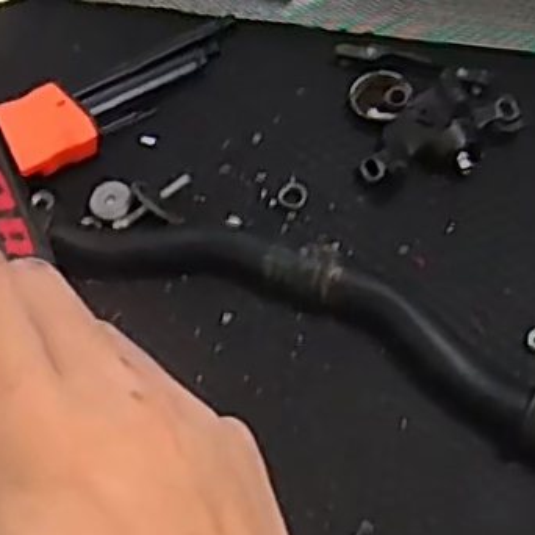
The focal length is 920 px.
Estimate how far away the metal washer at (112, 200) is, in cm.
46.5
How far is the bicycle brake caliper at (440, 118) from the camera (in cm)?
45.8
